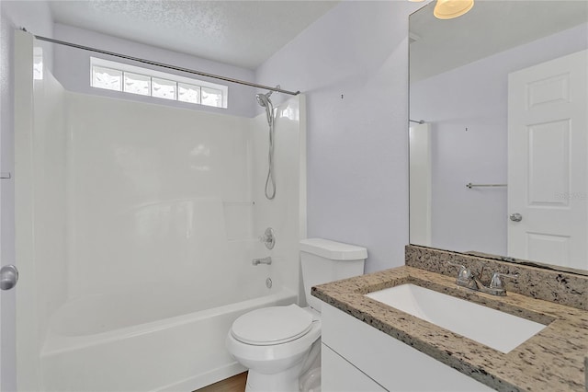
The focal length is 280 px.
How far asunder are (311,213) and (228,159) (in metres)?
1.13

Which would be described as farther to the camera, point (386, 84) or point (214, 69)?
point (214, 69)

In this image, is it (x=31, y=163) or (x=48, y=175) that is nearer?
(x=31, y=163)

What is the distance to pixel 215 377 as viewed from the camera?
5.56 feet

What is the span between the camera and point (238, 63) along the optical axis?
2857 mm

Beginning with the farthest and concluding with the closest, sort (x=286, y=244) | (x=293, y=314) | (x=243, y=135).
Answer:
1. (x=243, y=135)
2. (x=286, y=244)
3. (x=293, y=314)

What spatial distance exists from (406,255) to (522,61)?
903 millimetres

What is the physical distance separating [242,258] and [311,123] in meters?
1.39

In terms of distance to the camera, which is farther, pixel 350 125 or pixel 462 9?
pixel 350 125

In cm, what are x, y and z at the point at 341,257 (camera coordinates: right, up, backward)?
(27, -34, -158)

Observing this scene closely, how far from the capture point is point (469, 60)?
3.88 ft

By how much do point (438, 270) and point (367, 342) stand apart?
61 centimetres

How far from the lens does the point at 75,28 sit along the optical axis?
224 cm

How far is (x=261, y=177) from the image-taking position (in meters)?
2.73

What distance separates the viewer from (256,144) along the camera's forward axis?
2785 mm

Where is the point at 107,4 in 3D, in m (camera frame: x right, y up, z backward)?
(-1.28, 1.32, -1.94)

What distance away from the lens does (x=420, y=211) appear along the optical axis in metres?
1.37

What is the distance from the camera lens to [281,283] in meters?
2.28

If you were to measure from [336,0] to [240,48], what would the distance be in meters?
1.04

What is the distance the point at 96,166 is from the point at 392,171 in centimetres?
215

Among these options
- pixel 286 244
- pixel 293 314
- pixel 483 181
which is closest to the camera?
pixel 483 181

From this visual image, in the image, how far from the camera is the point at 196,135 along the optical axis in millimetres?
2578

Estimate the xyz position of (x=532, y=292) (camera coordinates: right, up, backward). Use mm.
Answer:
(800, -322, -942)
